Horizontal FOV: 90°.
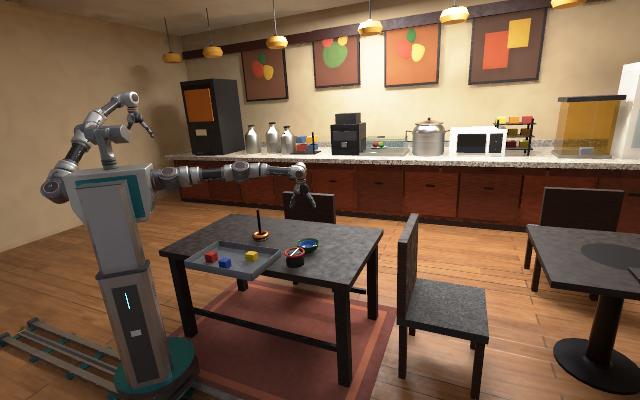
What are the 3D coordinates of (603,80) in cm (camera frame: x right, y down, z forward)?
(376.8, -158.8, 426.8)

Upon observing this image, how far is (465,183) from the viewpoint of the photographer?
405.4cm

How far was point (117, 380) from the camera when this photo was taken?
5.895 ft

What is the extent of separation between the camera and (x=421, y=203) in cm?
435.0

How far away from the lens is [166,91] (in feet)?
21.35

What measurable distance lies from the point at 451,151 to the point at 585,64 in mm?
2182

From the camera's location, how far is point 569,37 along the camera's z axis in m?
4.28

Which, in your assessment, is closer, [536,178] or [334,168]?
[536,178]

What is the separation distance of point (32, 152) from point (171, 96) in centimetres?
273.2

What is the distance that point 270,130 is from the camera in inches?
209.37

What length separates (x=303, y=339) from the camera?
2022 millimetres

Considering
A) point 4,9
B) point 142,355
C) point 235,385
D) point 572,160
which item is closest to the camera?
point 142,355

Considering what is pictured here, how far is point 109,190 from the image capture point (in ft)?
4.79

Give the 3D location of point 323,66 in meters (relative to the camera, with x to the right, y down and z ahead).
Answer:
(0.062, -2.351, 5.657)

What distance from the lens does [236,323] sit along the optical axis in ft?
7.33

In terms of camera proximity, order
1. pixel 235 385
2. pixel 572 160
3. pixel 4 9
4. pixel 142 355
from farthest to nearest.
pixel 4 9
pixel 572 160
pixel 235 385
pixel 142 355

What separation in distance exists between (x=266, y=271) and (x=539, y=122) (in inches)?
186.92

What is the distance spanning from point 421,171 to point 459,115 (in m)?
1.54

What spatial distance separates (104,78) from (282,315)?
5.23 meters

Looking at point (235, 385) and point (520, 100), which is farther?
point (520, 100)

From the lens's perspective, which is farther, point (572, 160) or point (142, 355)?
point (572, 160)

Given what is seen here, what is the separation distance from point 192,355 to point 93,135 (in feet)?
4.44

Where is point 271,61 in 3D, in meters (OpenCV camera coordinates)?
(-0.909, -2.597, 6.022)
